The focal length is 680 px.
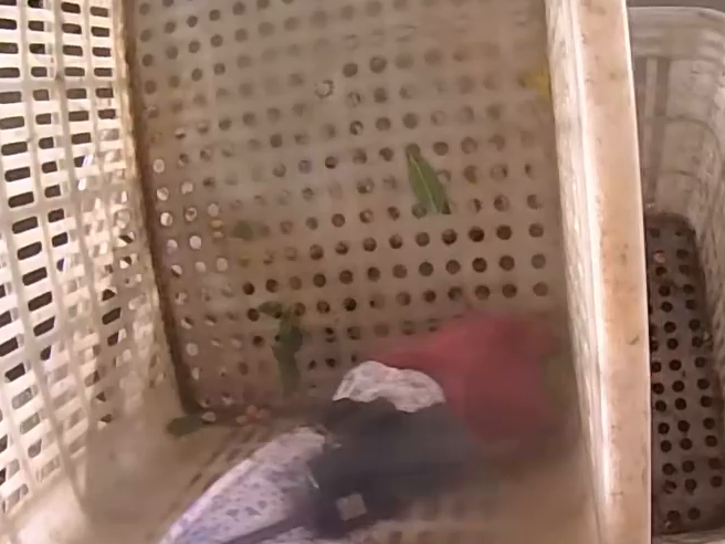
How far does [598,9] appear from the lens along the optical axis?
0.181m

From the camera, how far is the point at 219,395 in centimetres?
55.1

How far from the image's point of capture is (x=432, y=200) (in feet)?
1.577

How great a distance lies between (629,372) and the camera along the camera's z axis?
0.662ft

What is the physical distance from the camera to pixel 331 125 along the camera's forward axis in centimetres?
48.7

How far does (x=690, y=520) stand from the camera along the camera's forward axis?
1.699 ft

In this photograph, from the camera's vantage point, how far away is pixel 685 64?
1.474 ft

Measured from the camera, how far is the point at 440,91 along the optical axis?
46.0 centimetres

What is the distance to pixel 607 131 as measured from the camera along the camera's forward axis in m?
0.188
